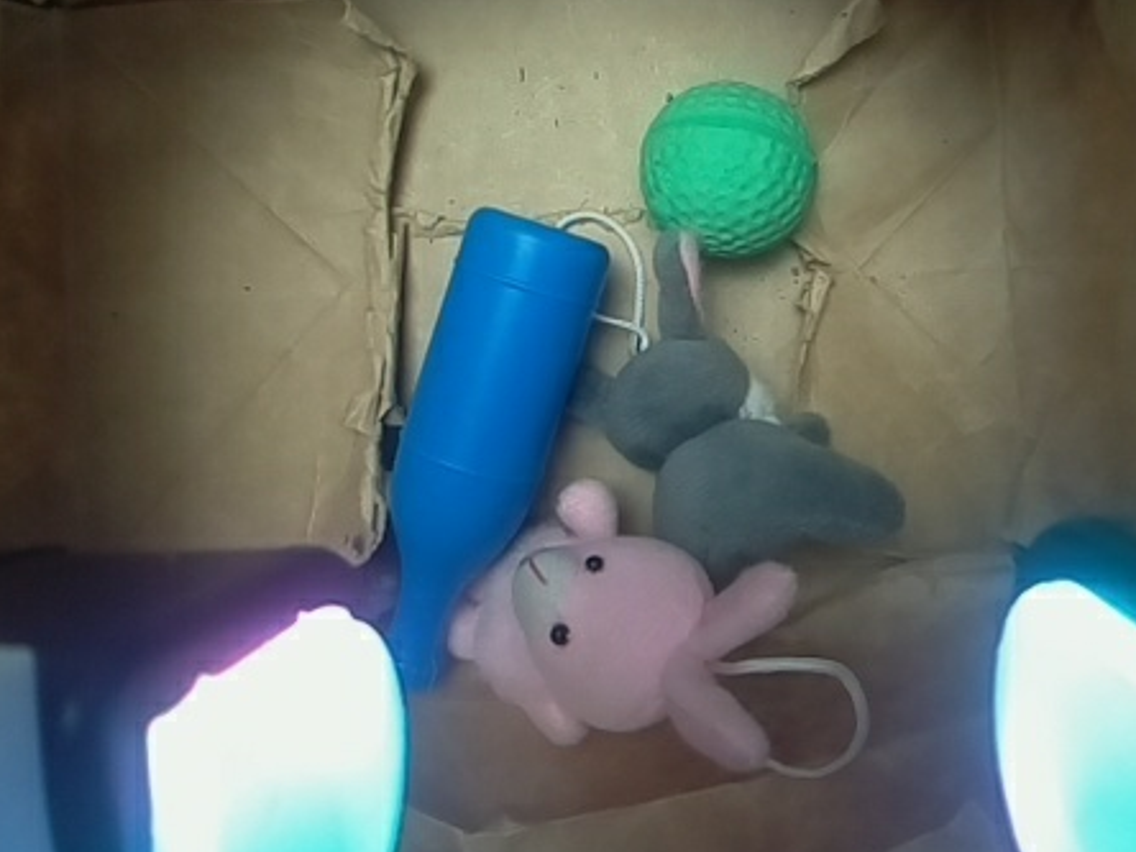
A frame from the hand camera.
The estimated width of the ball is four centimetres.
From where the picture was taken, the pink bunny is about seventeen centimetres away.
The distance separating the pink bunny near column 610, row 635 and the grey plush near column 722, row 459 is roughly four centimetres.
